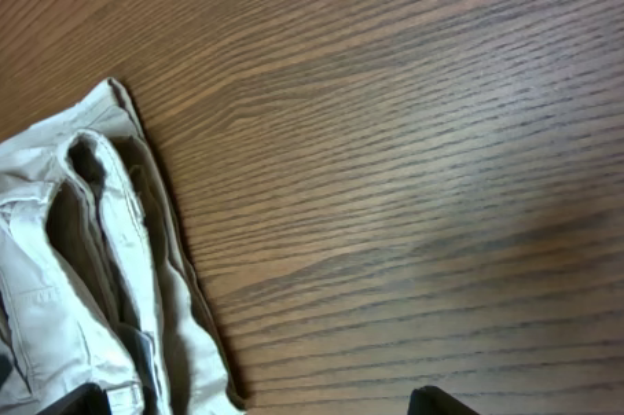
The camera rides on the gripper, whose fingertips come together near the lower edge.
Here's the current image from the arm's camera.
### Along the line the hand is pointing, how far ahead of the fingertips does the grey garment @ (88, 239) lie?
17.9 centimeters

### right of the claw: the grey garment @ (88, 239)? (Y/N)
N

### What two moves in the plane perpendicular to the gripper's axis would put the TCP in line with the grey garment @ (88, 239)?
left 10.5 centimeters and down 4.0 centimeters

